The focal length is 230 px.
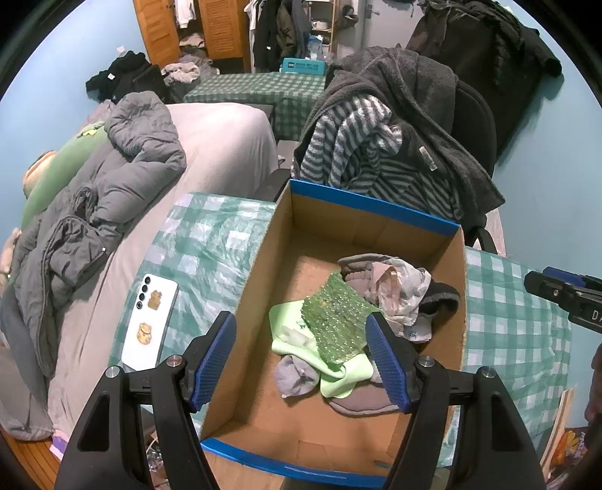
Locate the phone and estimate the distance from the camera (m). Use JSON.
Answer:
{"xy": [150, 320], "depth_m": 0.294}

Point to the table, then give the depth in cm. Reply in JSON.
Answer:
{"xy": [211, 241], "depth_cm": 35.7}

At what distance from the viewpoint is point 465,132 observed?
376 millimetres

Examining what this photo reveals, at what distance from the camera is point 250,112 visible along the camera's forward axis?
3.175 feet

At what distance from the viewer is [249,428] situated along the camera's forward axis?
226 millimetres

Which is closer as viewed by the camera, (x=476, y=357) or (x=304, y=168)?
(x=476, y=357)

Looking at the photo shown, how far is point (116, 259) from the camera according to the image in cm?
61.7

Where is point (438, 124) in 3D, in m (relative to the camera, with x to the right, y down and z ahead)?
(0.313, -0.291, 0.391)

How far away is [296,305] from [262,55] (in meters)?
2.100

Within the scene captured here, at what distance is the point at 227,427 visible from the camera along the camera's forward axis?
20.6 cm

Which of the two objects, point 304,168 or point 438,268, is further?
point 304,168

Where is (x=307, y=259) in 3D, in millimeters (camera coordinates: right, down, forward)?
(11, 9, 341)

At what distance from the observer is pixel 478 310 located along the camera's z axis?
298 mm

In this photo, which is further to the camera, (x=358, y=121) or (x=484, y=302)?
(x=358, y=121)

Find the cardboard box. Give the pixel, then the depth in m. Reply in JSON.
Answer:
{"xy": [263, 259], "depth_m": 0.247}

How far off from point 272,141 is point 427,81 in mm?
923

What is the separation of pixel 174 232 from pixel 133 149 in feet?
2.131

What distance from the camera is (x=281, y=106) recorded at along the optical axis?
1.239m

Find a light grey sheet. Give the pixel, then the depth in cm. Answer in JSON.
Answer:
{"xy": [222, 143], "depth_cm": 84.1}

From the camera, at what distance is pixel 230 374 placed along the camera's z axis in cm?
21.0

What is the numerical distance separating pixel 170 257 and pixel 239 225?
0.130 m

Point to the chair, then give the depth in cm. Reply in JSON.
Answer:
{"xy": [470, 112], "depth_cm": 34.3}
